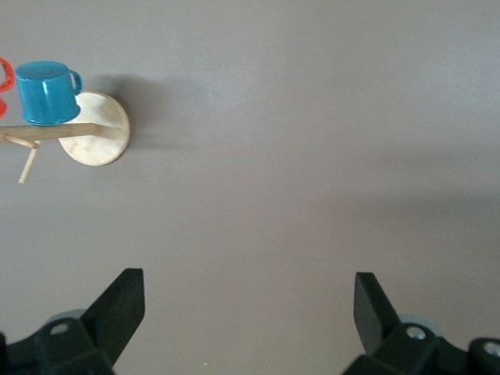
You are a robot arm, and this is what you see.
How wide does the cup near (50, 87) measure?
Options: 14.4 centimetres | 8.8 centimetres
8.8 centimetres
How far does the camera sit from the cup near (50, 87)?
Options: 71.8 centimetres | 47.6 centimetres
47.6 centimetres
